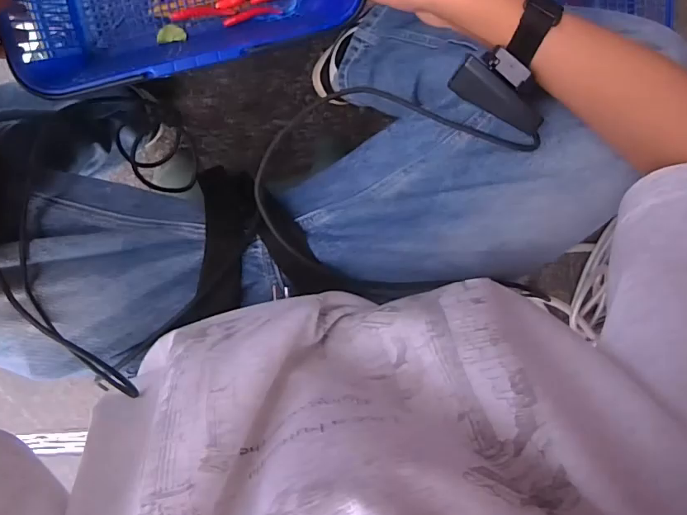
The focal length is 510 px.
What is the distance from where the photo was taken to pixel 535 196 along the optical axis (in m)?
0.383

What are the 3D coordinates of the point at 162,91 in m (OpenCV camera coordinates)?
(-0.255, -0.236, 0.663)

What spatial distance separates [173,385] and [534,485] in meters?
0.207

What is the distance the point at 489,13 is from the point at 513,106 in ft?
0.212

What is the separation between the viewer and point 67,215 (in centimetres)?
35.4

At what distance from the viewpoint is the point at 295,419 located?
10.11 inches

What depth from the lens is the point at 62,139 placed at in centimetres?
47.3

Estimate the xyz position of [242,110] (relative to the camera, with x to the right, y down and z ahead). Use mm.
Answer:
(-146, -215, 712)

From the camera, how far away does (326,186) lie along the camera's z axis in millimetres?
463

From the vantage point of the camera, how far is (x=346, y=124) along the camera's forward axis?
758 millimetres

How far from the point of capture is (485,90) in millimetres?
322

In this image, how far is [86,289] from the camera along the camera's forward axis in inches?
14.20

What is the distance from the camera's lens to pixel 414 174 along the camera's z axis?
0.416 metres

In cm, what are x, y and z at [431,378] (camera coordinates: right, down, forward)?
(5.5, 7.2, 29.7)
